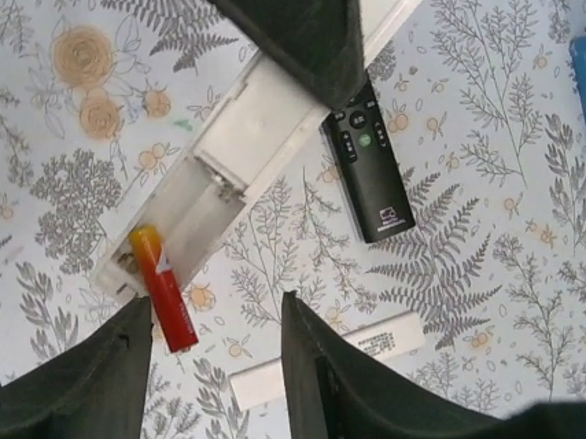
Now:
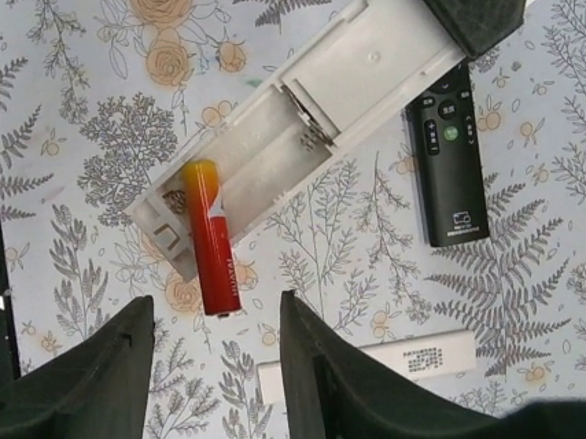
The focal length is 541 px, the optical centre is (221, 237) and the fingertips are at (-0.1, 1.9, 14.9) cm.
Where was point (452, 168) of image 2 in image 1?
[371, 170]
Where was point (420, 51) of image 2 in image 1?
[295, 113]
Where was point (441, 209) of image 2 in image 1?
[368, 208]
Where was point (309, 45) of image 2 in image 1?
[210, 120]
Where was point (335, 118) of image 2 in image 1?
[242, 175]
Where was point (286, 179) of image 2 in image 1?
[215, 228]
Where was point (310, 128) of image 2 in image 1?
[225, 185]
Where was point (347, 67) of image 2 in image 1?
[242, 135]
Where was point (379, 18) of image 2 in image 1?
[258, 93]
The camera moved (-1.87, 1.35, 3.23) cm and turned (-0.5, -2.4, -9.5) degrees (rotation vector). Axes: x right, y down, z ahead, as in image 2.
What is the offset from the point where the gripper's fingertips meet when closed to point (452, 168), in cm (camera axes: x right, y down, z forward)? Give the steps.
Match in image 1: (371, 170)
Lens distortion: small
Without the rotation = (371, 170) rotated by (0.5, 2.4, 9.5) degrees = (405, 192)
Shift in x = 405 - 452 = -47 px
Pixels from centre = 405 - 221 = 184 px
Depth = (focal length · move right - pixels from centre · move ahead) / shift = (541 · (-1.87) - 184 · 3.23) / (-47) = (-1011.67 - 594.32) / (-47) = -1605.99 / (-47) = 34.2 cm
Right of the camera = (x - centre x) · depth / focal length = (452 - 221) · 34.2 / 541 = 14.6 cm
Down from the camera = (y - centre y) · depth / focal length = (168 - 237) · 34.2 / 541 = -4.4 cm
From the fingertips = (right, down, depth) - fingertips = (14.6, -4.4, 34.2) - (-0.1, 1.9, 14.9) = (14.7, -6.3, 19.3) cm
Between the fingers? no
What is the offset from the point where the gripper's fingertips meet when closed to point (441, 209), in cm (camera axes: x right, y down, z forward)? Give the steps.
Match in image 1: (368, 208)
Lens distortion: small
Without the rotation = (368, 208) rotated by (0.5, 2.4, 9.5) degrees = (396, 230)
Shift in x = 396 - 441 = -45 px
Pixels from centre = 396 - 221 = 175 px
Depth = (focal length · move right - pixels from centre · move ahead) / shift = (541 · (-1.87) - 175 · 3.23) / (-45) = (-1011.67 - 565.25) / (-45) = -1576.92 / (-45) = 35.0 cm
Right of the camera = (x - centre x) · depth / focal length = (441 - 221) · 35.0 / 541 = 14.2 cm
Down from the camera = (y - centre y) · depth / focal length = (209 - 237) · 35.0 / 541 = -1.8 cm
From the fingertips = (right, down, depth) - fingertips = (14.2, -1.8, 35.0) - (-0.1, 1.9, 14.9) = (14.3, -3.7, 20.1) cm
Between the fingers? no
